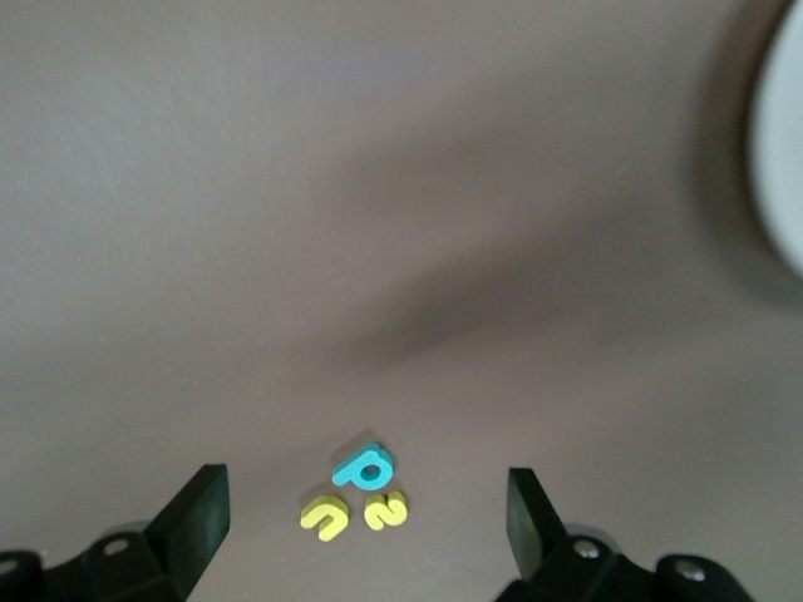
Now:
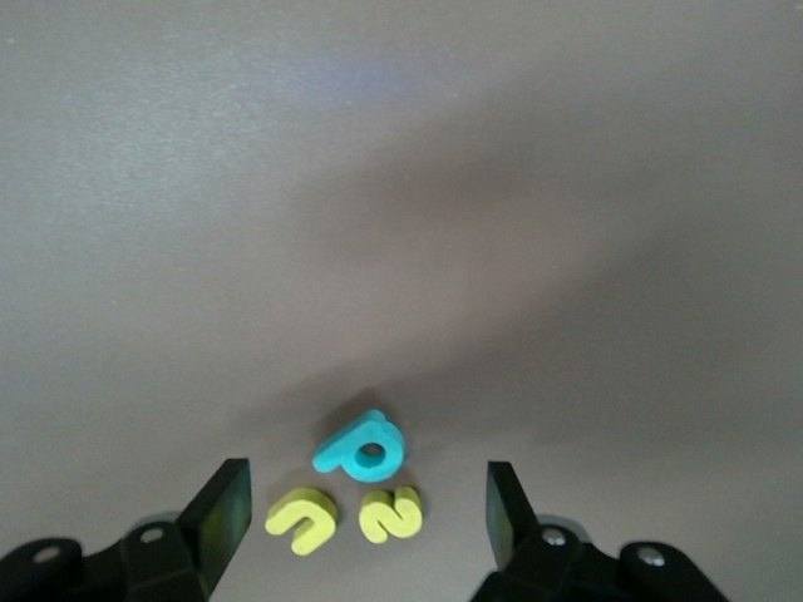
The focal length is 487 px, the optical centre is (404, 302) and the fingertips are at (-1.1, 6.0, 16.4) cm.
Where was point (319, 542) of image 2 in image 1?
[337, 531]
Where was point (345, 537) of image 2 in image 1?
[354, 527]
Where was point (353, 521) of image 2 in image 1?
[359, 516]
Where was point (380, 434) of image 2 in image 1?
[377, 458]
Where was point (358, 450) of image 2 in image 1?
[362, 470]
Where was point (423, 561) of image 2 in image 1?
[409, 540]
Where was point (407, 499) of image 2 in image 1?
[396, 500]
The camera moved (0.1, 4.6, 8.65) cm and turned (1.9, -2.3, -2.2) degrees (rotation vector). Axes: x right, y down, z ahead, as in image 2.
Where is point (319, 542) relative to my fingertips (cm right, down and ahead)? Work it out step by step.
Match in image 1: (337, 531)
Lens distortion: small
Corrected for the turn = (337, 531) rotated by (-1.9, 2.3, 2.2) degrees = (347, 547)
Disparity in x = 347 - 319 = 28 px
Pixels from centre = 347 - 404 = -57 px
Depth = (focal length * move right - pixels from centre * move ahead) / disparity = (487 * 0.1 - (-57) * 8.65) / 28 = (48.7 - (-493.05)) / 28 = 541.75 / 28 = 19.3 cm
Right of the camera = (x - centre x) * depth / focal length = (319 - 404) * 19.3 / 487 = -3.4 cm
Down from the camera = (y - centre y) * depth / focal length = (542 - 302) * 19.3 / 487 = 9.5 cm
Offset = (right, down, depth) - fingertips = (-3.4, 9.5, 19.3) - (-1.1, 6.0, 16.4) = (-2.3, 3.5, 2.9) cm
Between the fingers? no
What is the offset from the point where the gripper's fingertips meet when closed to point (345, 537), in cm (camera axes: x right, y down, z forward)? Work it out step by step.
Match in image 1: (354, 527)
Lens distortion: small
Corrected for the turn = (354, 527) rotated by (-1.9, 2.3, 2.2) degrees = (364, 544)
Disparity in x = 364 - 345 = 19 px
Pixels from centre = 364 - 404 = -40 px
Depth = (focal length * move right - pixels from centre * move ahead) / disparity = (487 * 0.1 - (-40) * 8.65) / 19 = (48.7 - (-346)) / 19 = 394.7 / 19 = 20.8 cm
Right of the camera = (x - centre x) * depth / focal length = (345 - 404) * 20.8 / 487 = -2.5 cm
Down from the camera = (y - centre y) * depth / focal length = (537 - 302) * 20.8 / 487 = 10.0 cm
Offset = (right, down, depth) - fingertips = (-2.5, 10.0, 20.8) - (-1.1, 6.0, 16.4) = (-1.4, 4.0, 4.4) cm
Between the fingers? no
